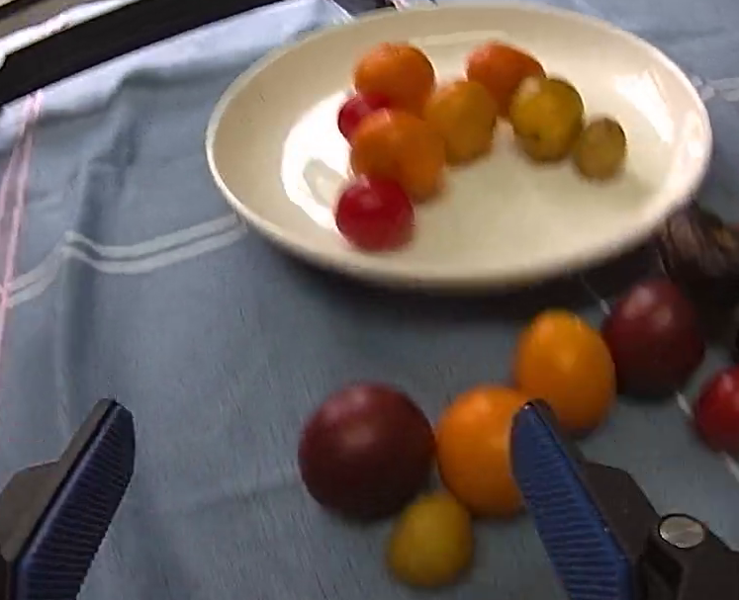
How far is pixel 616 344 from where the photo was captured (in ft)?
0.635

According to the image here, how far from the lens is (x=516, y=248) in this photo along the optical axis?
250mm

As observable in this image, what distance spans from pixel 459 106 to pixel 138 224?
0.175m

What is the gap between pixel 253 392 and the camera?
0.738 ft

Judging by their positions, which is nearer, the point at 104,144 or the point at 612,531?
the point at 612,531

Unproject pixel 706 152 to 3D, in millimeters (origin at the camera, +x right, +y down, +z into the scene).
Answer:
(149, -61, 232)

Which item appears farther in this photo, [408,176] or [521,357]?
[408,176]

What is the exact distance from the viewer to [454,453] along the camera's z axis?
0.551 feet

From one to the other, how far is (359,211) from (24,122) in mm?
337

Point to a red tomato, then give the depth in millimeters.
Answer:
(736, 407), 169 millimeters

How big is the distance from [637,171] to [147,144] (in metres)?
0.287

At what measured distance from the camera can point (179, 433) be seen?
21.3 cm

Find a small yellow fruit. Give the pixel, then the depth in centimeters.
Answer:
(429,539), 15.8 centimeters

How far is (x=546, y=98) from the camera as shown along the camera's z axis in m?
0.266

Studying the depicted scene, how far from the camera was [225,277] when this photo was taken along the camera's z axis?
0.270 m

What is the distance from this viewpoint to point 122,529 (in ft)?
0.600

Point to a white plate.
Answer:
(251, 198)

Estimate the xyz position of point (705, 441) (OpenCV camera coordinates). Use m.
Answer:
(0.117, 0.050, 0.184)

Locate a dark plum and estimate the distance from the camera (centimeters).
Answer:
(365, 450), 16.7 centimeters

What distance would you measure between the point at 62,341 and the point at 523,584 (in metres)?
0.198

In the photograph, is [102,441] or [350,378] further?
[350,378]
